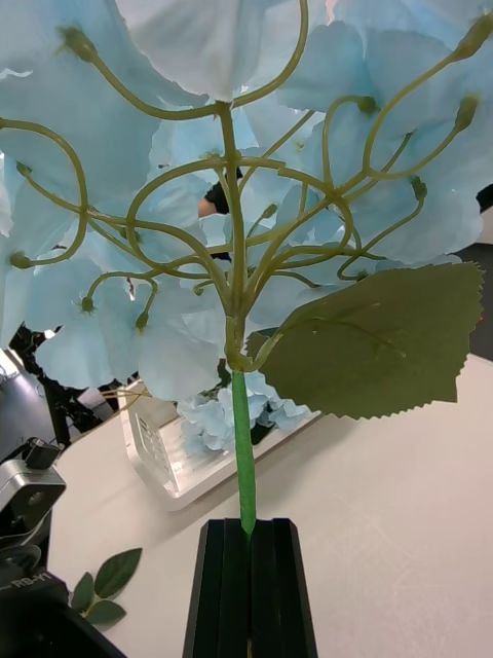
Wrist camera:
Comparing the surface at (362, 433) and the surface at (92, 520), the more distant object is the surface at (92, 520).
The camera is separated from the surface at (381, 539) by 44.5 centimeters.
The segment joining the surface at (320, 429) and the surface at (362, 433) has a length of 6.9 centimeters.
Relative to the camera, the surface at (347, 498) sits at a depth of 50.7 centimeters.
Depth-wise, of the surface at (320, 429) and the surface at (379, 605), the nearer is the surface at (379, 605).
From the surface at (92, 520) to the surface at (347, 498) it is 44.2 centimeters.
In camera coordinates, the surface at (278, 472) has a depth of 59.4 centimeters.
